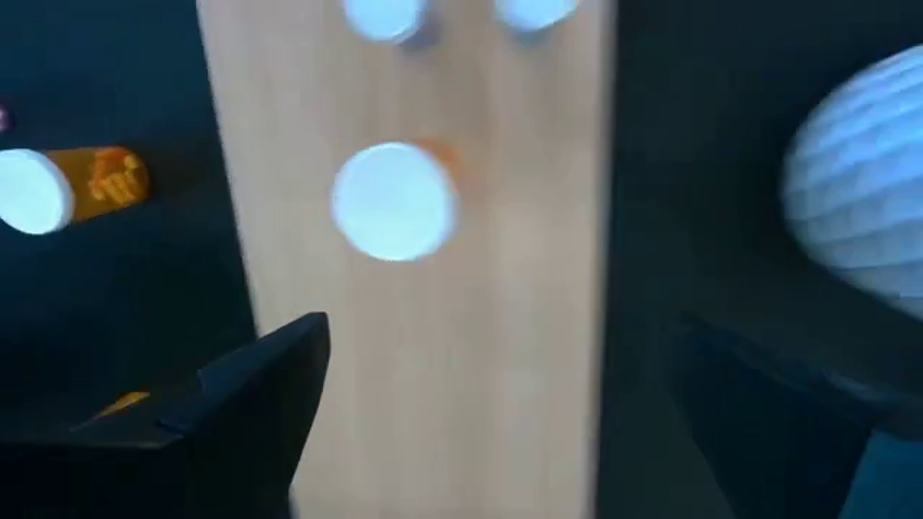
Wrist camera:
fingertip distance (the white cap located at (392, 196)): 0.092 meters
